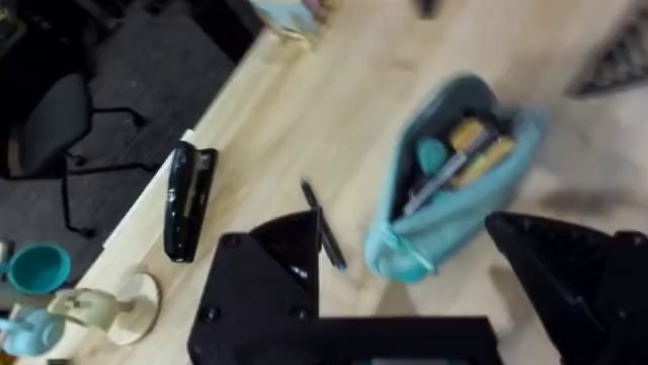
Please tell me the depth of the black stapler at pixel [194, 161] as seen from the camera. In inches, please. Roughly 22.6 inches
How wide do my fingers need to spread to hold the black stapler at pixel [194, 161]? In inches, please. Roughly 2.3 inches
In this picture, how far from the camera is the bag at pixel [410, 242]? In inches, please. Roughly 15.0 inches
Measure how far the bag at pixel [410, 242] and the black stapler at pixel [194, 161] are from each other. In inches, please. Roughly 14.2 inches
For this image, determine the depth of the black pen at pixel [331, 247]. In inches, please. Roughly 17.8 inches
